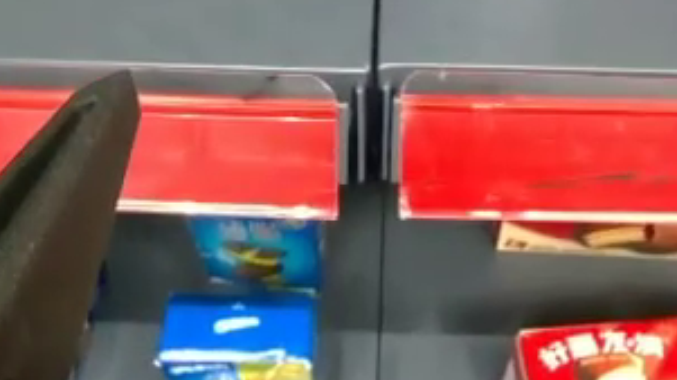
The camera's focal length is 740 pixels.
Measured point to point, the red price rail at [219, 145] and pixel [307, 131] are 2.8 centimetres apart.
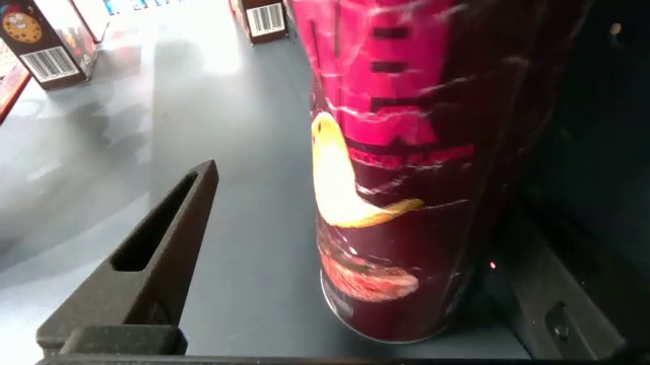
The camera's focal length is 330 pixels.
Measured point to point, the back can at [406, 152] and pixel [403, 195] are 1.2 centimetres apart.
